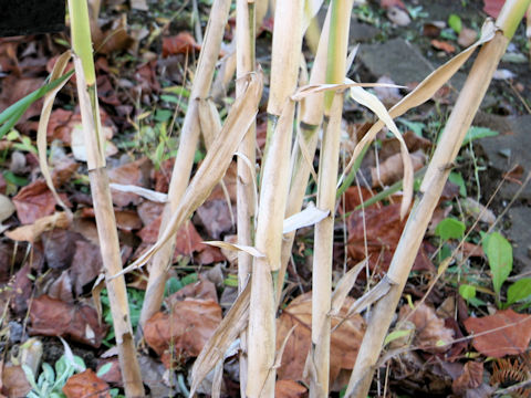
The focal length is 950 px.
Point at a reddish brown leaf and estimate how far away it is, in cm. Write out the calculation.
Location: (303, 338)
Edges: (277, 339), (362, 337)
Span in pixels = √((362 - 277)² + (339 - 337)²) = 85 px
Physical span ≈ 12.4 cm
Depth = focal length · physical span / span in pixels = 950 · 12.4 / 85 = 138.6 cm
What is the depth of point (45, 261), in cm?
156.9
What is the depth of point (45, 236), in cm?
158.6
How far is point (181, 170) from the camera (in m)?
1.288
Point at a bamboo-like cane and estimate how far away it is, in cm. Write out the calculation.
Location: (310, 144)
Edges: (277, 301), (330, 9)
Span in pixels = √((330 - 277)² + (301 - 9)²) = 297 px
Physical span ≈ 32.8 cm
Depth = focal length · physical span / span in pixels = 950 · 32.8 / 297 = 104.9 cm
